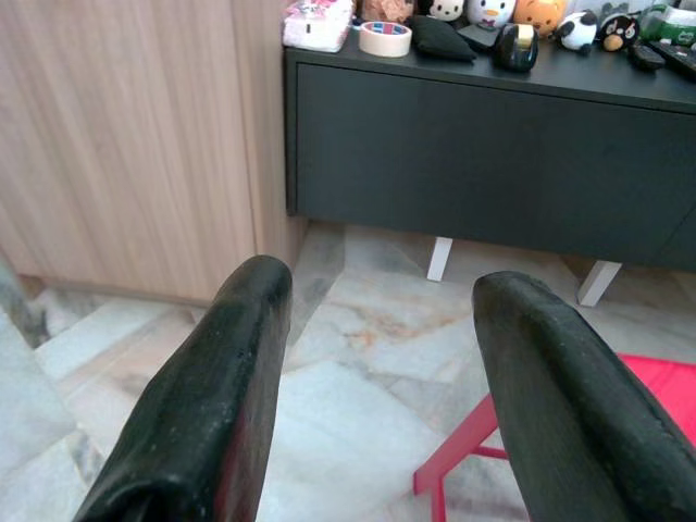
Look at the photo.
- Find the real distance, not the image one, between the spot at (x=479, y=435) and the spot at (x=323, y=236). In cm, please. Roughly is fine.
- around 77cm
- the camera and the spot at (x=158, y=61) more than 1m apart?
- no
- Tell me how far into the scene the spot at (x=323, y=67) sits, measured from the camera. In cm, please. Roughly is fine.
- around 72cm
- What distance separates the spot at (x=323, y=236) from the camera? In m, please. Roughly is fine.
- around 1.22m
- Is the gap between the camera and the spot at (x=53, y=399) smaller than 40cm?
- no
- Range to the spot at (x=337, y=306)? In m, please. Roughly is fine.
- around 1.04m
